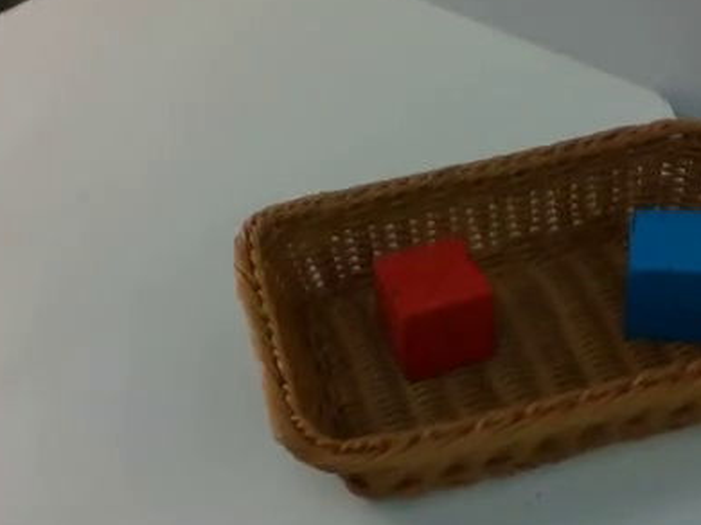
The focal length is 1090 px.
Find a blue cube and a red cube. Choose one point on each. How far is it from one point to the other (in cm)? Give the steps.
Blue cube: pixel (680, 249), depth ≈ 56.4 cm
Red cube: pixel (437, 299), depth ≈ 54.9 cm
Gap across the image ≈ 12.8 cm
Depth gap = 56.4 - 54.9 = 1.5 cm
Distance = √(gap across the image² + depth gap²) = √(12.8² + 1.5²) = 12.9 cm
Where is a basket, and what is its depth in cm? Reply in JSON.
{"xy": [405, 434], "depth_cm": 48.4}
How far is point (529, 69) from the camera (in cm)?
79.5
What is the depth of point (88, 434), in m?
0.585
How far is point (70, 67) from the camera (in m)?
0.826
